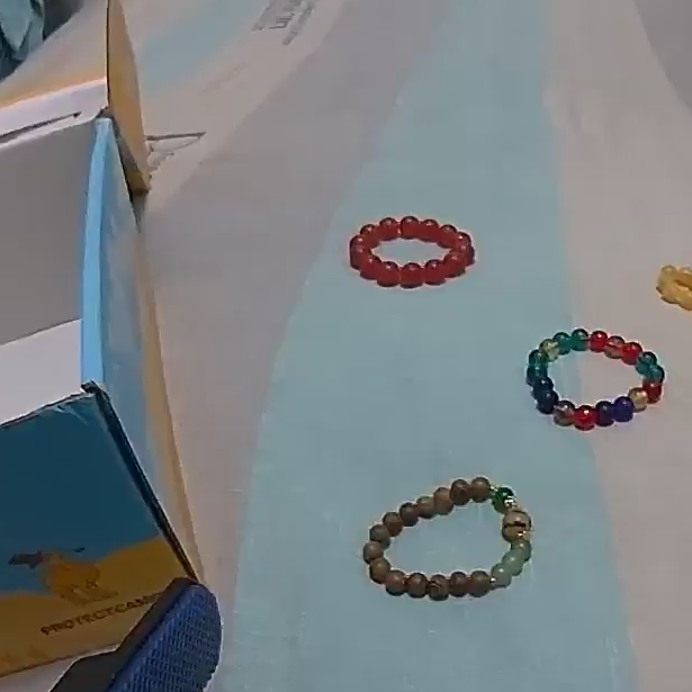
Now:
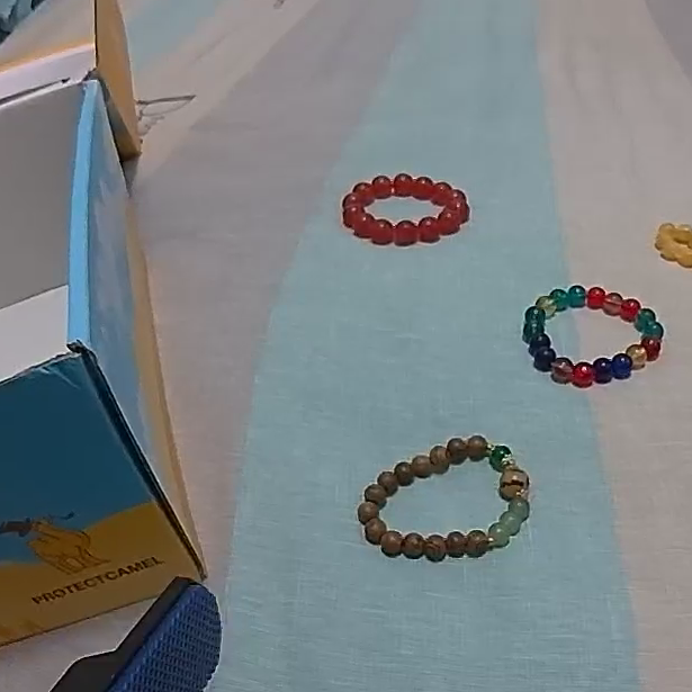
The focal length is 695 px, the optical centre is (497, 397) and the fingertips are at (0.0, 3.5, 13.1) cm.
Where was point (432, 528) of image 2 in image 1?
[435, 568]
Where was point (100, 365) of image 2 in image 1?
[112, 404]
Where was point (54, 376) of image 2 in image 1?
[68, 414]
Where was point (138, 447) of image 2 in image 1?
[148, 483]
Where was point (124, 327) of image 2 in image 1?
[134, 364]
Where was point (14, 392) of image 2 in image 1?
[27, 429]
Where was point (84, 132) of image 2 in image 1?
[97, 169]
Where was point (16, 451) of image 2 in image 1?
[30, 487]
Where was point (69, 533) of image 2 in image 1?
[78, 566]
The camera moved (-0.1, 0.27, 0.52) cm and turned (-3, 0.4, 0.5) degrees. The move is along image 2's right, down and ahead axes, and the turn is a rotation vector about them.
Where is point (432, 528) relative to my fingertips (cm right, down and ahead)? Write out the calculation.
Same point in image 1: (435, 568)
Lens distortion: small
Without the rotation = (435, 568) rotated by (3, -0.4, -0.5) degrees = (432, 531)
Parallax in y = 531 - 528 = 3 px, too small to triangulate
Depth by eye ≈ 25.8 cm
Right of the camera = (x - centre x) · depth / focal length = (432 - 497) · 25.8 / 695 = -2.4 cm
Down from the camera = (y - centre y) · depth / focal length = (528 - 397) · 25.8 / 695 = 4.9 cm
Offset = (right, down, depth) - fingertips = (-2.4, 4.9, 25.8) - (0.0, 3.5, 13.1) = (-2.4, 1.4, 12.7) cm
Between the fingers? no
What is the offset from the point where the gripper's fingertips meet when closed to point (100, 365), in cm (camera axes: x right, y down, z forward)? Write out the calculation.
Same point in image 1: (112, 404)
Lens distortion: too large to triangulate
Depth by eye ≈ 16.2 cm
Right of the camera ≈ -10.5 cm
Down from the camera ≈ -0.9 cm
Offset = (right, down, depth) - fingertips = (-10.5, -0.9, 16.2) - (0.0, 3.5, 13.1) = (-10.5, -4.4, 3.1) cm
Between the fingers? no
